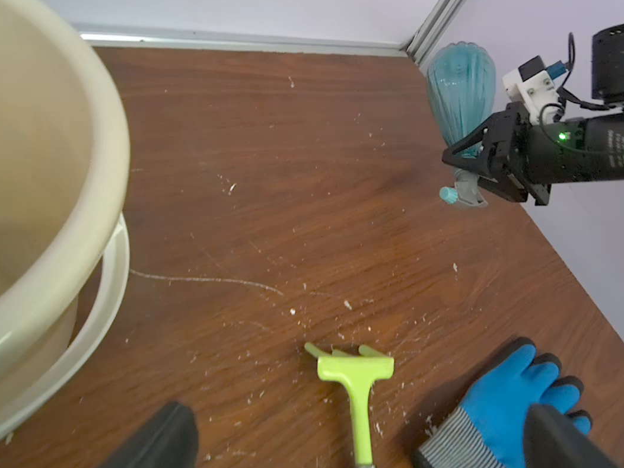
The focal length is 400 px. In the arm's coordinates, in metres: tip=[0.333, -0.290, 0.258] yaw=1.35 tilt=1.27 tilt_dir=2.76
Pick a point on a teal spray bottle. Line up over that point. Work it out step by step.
Teal spray bottle: at (459, 95)
Where the gripper would land: below the image
Offset right in the image ≈ 0.190 m
Offset up in the image ≈ 0.361 m
Image right, in the arm's axes = (cos(yaw), sin(yaw)) = (cos(1.35), sin(1.35)) = (0.219, 0.976)
Image up, in the arm's axes = (-sin(yaw), cos(yaw)) = (-0.976, 0.219)
Move = offset right · image right + offset up · image up = 0.190 · (0.219, 0.976) + 0.361 · (-0.976, 0.219) = (-0.311, 0.264) m
Goal = tip + move = (0.333, -0.290) + (-0.311, 0.264) = (0.022, -0.026) m
Length of the move = √((-0.311)² + 0.264²) = 0.408 m
Lined up before moving (within 0.02 m)? 0.408 ≥ 0.02, so no
